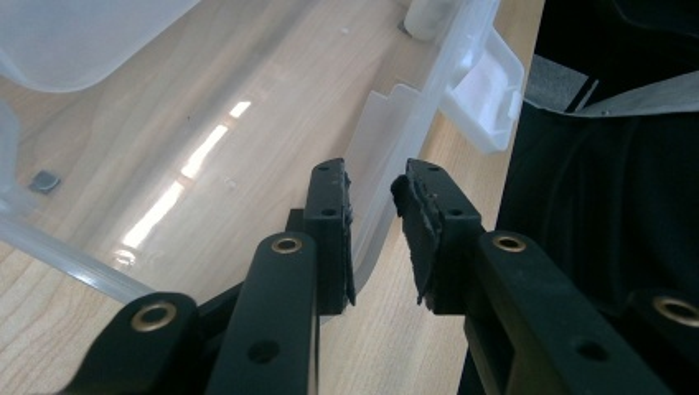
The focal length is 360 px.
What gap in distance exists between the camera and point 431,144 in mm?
253

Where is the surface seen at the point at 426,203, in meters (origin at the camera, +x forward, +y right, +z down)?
(0.091, 0.019, 0.001)

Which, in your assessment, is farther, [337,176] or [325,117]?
[325,117]

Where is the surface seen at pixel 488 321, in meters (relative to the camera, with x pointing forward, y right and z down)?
(0.075, 0.029, 0.026)

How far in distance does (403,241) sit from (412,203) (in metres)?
0.119

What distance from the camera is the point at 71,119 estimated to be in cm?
20.1

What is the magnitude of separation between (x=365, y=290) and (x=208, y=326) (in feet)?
0.445

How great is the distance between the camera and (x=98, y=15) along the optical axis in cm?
23.0

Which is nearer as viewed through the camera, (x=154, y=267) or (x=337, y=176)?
(x=337, y=176)

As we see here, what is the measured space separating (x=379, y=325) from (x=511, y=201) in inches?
7.02

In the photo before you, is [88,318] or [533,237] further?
[533,237]

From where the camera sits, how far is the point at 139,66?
0.745 feet

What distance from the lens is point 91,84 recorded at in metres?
0.214

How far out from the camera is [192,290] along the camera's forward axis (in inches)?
6.87

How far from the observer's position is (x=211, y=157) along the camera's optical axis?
0.688 ft

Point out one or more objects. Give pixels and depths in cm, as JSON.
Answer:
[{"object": "small dark square", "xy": [45, 181], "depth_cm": 18.2}]

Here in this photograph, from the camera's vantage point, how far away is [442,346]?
0.191 metres

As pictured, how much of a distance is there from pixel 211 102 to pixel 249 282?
0.633 feet
